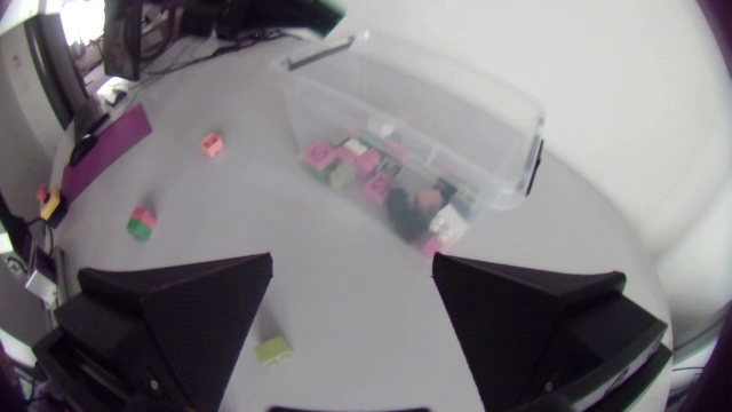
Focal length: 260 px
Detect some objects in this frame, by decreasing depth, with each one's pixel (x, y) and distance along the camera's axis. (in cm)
- pink toy brick: [212, 144], 40.3 cm
- pink toy brick: [320, 153], 32.1 cm
- light green toy brick: [343, 174], 31.7 cm
- pink toy brick: [142, 214], 29.2 cm
- pink toy brick: [434, 244], 28.4 cm
- pink toy brick: [378, 189], 28.3 cm
- pink toy brick: [343, 153], 28.1 cm
- pink toy brick: [367, 161], 25.9 cm
- light green toy brick: [390, 167], 23.9 cm
- pink toy brick: [429, 201], 23.2 cm
- light green toy brick: [276, 349], 21.0 cm
- light green toy brick: [466, 200], 19.1 cm
- pink toy brick: [396, 149], 18.9 cm
- clear plastic box: [427, 141], 17.3 cm

